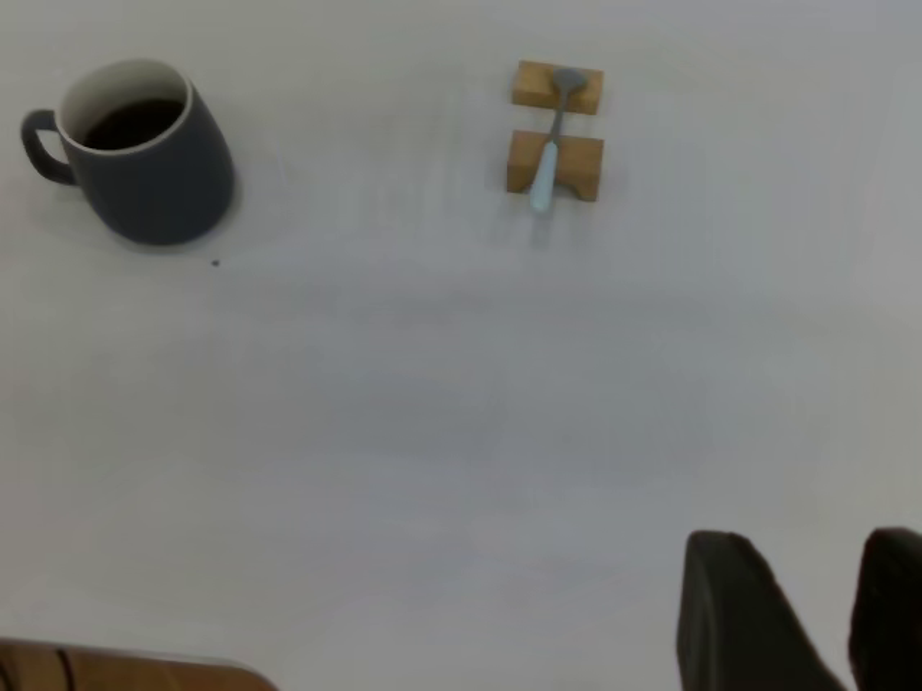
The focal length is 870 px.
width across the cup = 3.5 inches
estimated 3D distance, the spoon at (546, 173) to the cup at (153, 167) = 9.4 inches
